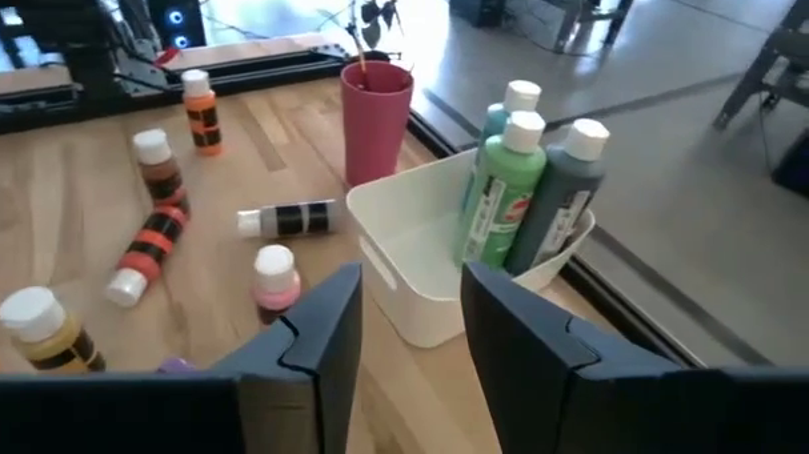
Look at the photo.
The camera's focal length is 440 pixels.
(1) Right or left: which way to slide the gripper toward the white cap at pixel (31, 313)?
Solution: Left
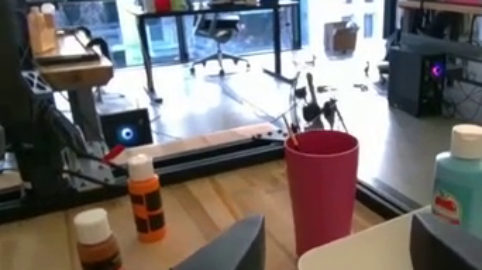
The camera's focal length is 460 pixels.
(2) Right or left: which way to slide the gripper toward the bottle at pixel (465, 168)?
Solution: Right
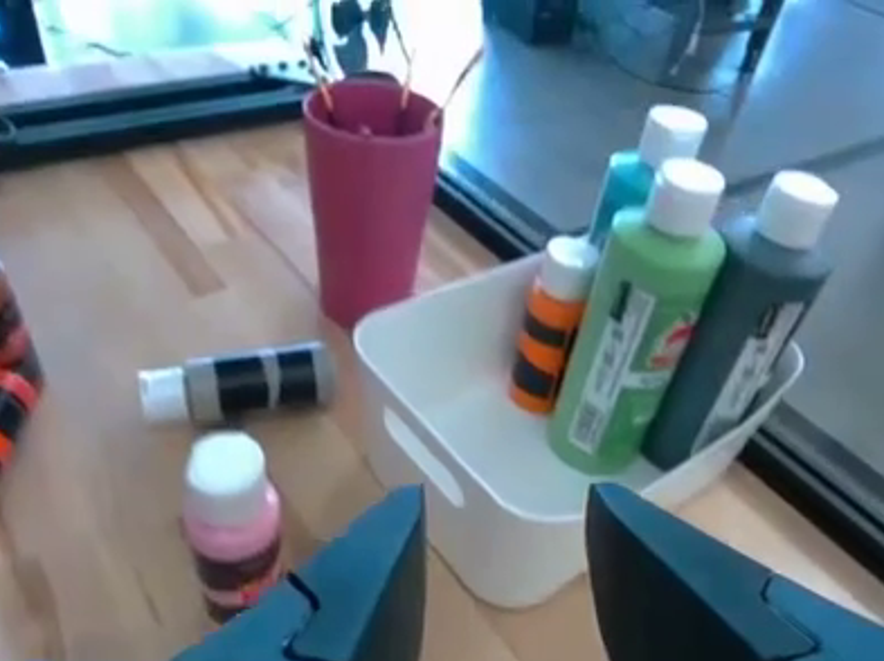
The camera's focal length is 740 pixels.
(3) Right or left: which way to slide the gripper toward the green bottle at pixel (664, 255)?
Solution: Right
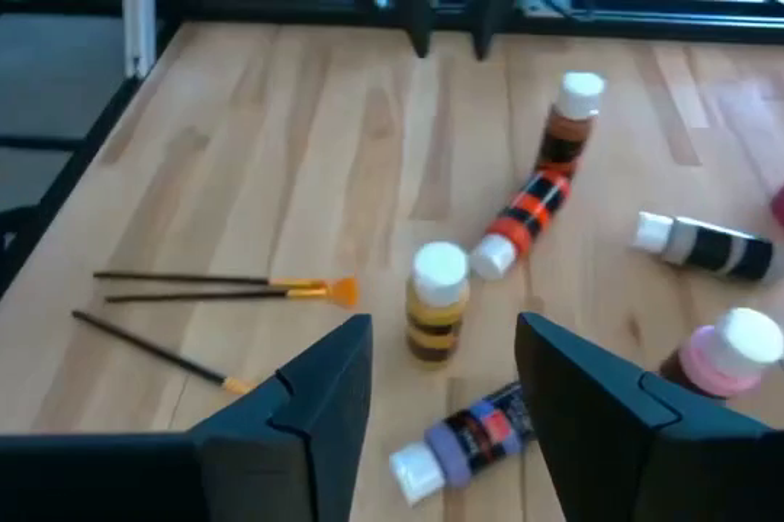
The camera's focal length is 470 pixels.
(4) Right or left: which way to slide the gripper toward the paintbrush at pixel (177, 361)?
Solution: Left
